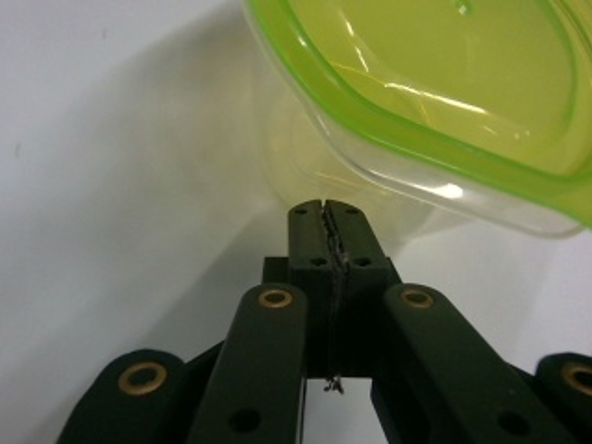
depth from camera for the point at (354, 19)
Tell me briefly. That's 16.6 centimetres.
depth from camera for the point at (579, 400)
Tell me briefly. That's 5.4 centimetres.
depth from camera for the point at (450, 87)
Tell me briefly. That's 17.4 centimetres.
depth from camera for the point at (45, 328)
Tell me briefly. That's 9.3 centimetres.
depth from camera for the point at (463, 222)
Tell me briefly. That's 14.4 centimetres.
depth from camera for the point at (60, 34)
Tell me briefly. That's 12.6 centimetres.
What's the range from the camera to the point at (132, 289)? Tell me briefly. Roughly 10.2 centimetres from the viewpoint.
